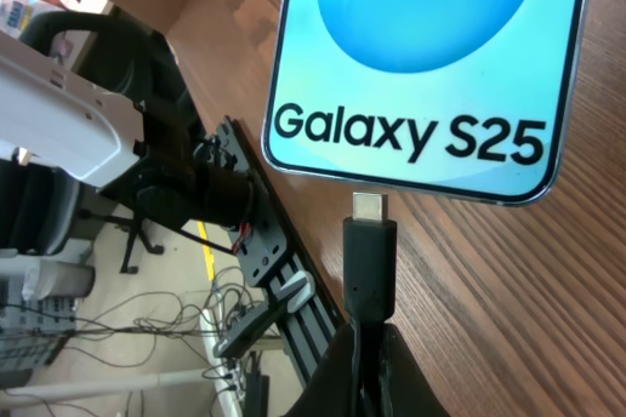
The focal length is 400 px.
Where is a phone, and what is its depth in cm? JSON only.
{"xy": [424, 73], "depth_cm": 8.4}
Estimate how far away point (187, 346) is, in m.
1.669
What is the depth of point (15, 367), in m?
2.323
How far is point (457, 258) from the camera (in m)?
0.297
